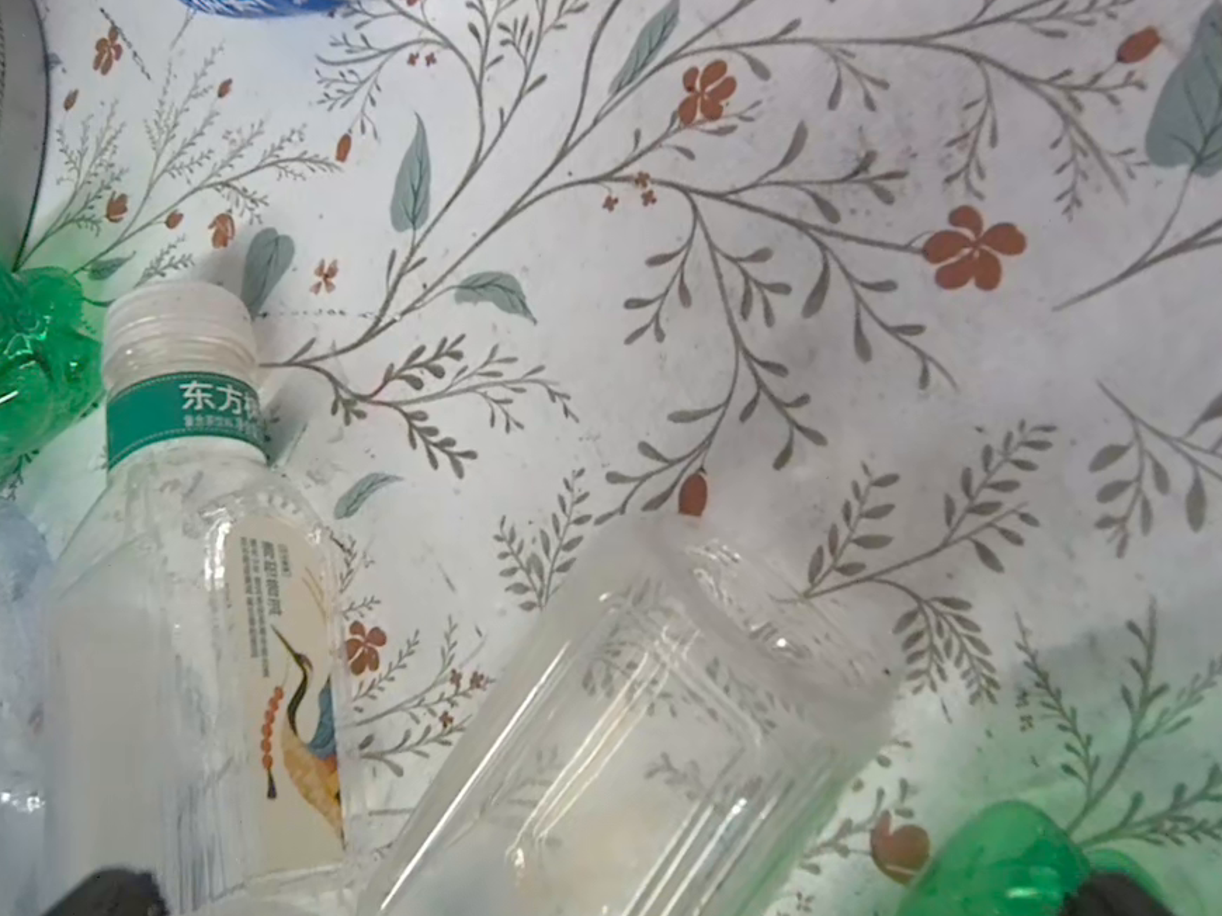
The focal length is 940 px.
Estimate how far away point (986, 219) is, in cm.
20.3
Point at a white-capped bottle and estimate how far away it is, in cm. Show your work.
Pixel: (197, 656)
Endpoints: (51, 632), (334, 632)
Size in the image = 334 - 51 = 283 px
Actual size ~ 6.7 cm
Depth = focal length * actual size / size in the image = 940 * 6.7 / 283 = 22.3 cm
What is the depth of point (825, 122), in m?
0.223
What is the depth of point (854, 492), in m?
0.207
